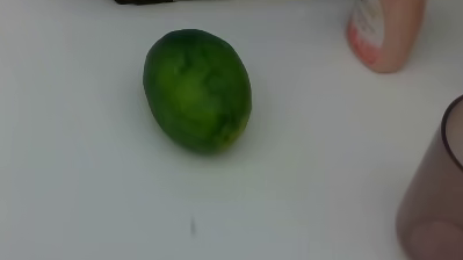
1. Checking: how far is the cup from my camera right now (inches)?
13.2in
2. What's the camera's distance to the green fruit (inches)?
16.6in
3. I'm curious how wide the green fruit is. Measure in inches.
2.5in
